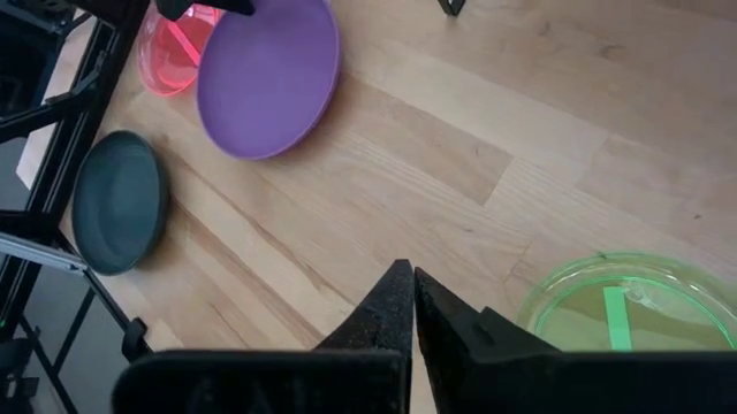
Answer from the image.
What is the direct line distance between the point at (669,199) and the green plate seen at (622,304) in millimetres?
About 79 millimeters apart.
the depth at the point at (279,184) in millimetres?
Maybe 405 millimeters.
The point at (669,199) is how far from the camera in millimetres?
About 254 millimeters.
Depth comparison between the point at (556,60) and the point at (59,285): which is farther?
the point at (59,285)
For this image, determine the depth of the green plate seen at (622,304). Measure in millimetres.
261 millimeters.
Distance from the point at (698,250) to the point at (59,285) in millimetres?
Looks like 810 millimeters.
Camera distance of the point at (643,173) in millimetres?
Somewhere near 262 millimeters.
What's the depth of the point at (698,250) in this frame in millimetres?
Depth: 245 millimeters.
